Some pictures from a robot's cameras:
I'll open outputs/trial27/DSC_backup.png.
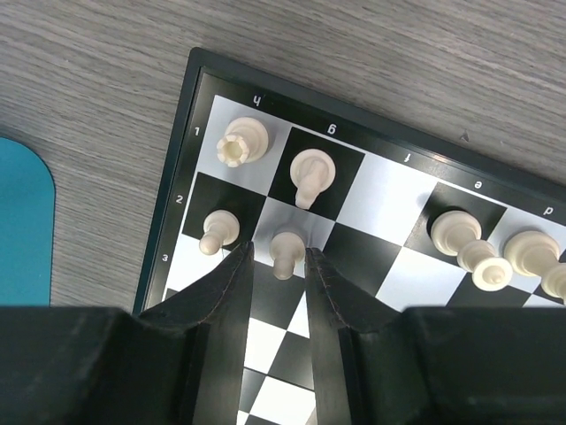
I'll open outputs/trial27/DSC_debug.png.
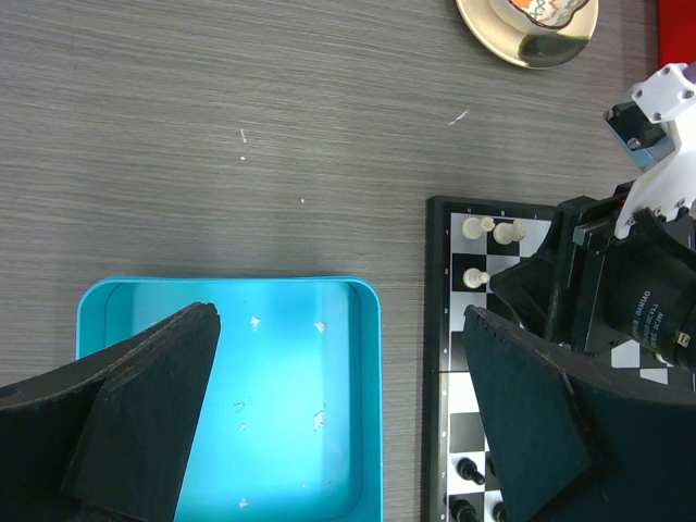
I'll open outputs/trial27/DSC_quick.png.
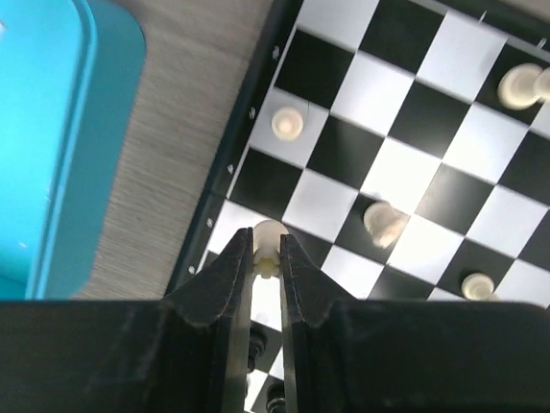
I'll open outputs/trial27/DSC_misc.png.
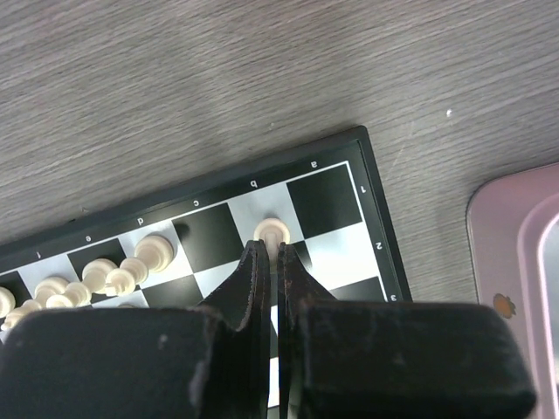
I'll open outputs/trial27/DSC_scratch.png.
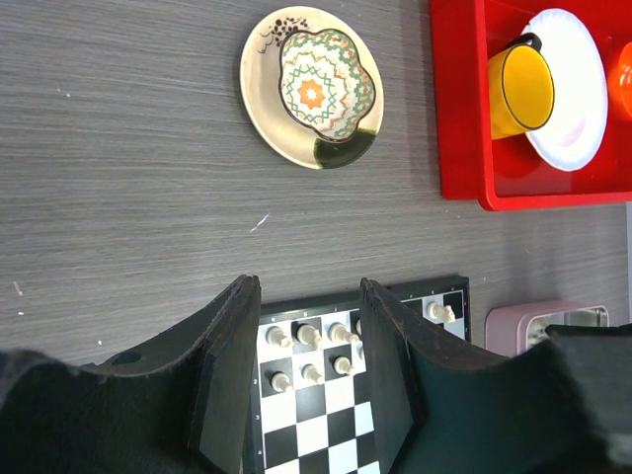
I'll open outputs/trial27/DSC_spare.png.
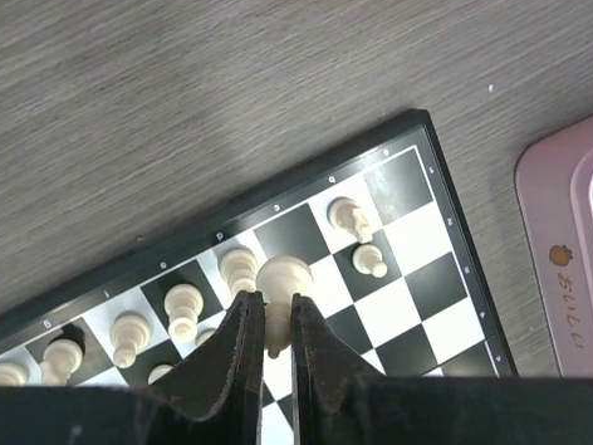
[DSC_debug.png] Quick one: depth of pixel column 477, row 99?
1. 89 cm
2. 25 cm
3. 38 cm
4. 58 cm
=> 3. 38 cm
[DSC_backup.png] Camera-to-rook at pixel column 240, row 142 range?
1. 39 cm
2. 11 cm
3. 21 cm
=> 2. 11 cm
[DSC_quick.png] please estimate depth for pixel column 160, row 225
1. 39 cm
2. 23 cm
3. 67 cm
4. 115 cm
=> 2. 23 cm
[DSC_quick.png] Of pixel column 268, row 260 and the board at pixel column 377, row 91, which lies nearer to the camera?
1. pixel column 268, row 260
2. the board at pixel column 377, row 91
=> 1. pixel column 268, row 260
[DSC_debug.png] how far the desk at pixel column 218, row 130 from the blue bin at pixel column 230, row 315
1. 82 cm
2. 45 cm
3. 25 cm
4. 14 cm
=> 4. 14 cm
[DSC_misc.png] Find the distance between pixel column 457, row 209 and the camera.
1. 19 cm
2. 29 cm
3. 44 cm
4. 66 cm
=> 1. 19 cm
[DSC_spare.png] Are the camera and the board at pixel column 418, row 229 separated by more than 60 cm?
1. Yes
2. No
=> 2. No
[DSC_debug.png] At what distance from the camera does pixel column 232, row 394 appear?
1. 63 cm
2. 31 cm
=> 2. 31 cm
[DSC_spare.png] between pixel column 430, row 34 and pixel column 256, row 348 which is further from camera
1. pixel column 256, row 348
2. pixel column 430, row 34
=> 2. pixel column 430, row 34
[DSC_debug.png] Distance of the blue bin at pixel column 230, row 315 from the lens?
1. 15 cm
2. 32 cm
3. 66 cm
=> 2. 32 cm
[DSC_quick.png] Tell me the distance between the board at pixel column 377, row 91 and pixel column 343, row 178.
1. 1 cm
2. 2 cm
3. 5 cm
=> 3. 5 cm
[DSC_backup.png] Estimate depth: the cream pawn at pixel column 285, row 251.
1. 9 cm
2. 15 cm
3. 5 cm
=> 2. 15 cm
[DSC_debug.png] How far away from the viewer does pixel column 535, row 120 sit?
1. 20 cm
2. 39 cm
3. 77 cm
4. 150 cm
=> 2. 39 cm
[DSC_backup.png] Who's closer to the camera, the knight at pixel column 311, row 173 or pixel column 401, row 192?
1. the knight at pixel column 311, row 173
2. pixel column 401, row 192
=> 1. the knight at pixel column 311, row 173
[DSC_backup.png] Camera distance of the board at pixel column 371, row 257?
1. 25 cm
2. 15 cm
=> 2. 15 cm
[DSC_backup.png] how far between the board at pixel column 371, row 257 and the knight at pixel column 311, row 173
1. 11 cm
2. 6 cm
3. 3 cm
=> 2. 6 cm
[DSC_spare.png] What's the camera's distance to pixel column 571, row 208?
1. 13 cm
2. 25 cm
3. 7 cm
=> 2. 25 cm
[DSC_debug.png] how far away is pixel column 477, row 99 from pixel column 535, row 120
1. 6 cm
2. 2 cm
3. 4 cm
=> 1. 6 cm
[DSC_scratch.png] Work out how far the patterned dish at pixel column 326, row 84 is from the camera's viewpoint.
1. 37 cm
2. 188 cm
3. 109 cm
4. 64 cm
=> 1. 37 cm
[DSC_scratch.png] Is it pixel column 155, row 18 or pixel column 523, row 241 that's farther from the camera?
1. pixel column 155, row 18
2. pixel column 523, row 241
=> 2. pixel column 523, row 241
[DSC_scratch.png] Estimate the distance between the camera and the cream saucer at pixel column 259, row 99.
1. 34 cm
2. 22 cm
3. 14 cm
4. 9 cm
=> 1. 34 cm
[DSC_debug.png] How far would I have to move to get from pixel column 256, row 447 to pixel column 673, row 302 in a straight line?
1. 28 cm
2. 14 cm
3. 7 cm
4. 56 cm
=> 1. 28 cm
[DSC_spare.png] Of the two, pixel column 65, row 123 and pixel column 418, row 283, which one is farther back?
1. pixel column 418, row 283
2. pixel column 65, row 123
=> 1. pixel column 418, row 283
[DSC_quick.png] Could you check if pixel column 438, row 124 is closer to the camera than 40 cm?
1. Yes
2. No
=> 1. Yes
